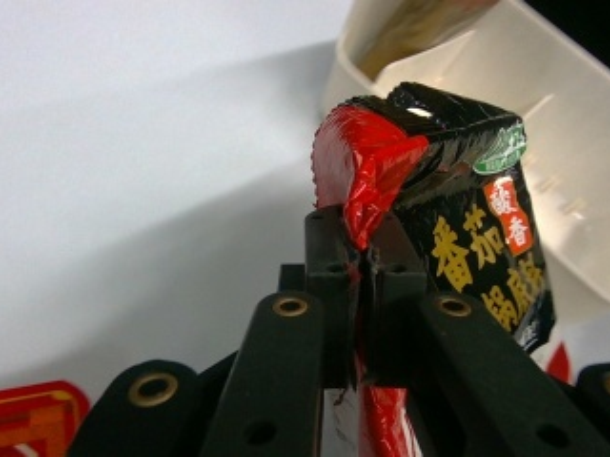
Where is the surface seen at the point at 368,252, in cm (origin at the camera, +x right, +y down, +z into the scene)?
(1.4, 0.5, 8.8)

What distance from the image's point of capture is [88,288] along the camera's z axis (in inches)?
6.90

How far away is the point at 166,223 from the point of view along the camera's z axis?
204 mm

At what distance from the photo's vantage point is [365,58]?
26.1 cm

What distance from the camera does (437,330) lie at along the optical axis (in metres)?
0.067

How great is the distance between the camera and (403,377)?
8.2 cm

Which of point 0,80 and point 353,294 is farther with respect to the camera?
point 0,80

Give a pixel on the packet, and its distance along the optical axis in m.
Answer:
(467, 219), 0.149 m

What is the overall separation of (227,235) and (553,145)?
0.256 metres

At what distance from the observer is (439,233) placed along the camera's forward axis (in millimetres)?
133

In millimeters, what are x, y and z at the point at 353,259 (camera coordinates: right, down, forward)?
(10, 7, 87)

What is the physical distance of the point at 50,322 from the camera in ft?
0.536

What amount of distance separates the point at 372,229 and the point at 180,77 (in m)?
0.216

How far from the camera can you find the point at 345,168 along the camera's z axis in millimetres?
101

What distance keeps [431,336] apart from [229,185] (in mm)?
180

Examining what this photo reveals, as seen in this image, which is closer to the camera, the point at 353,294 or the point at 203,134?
the point at 353,294

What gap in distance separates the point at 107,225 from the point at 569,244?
0.312 meters

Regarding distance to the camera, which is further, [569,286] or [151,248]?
[569,286]
